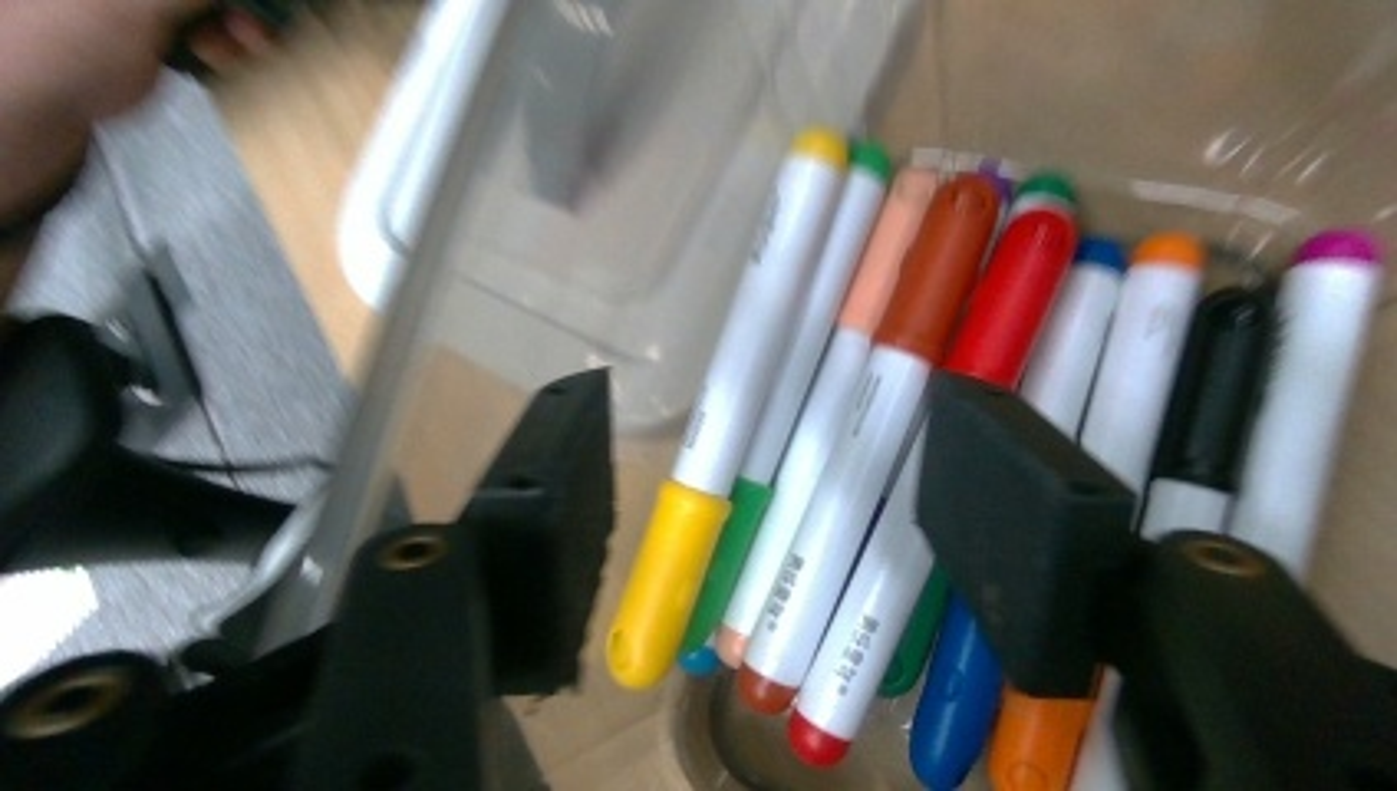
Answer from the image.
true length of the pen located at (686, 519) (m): 0.150
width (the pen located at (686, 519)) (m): 0.015
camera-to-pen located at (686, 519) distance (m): 0.174
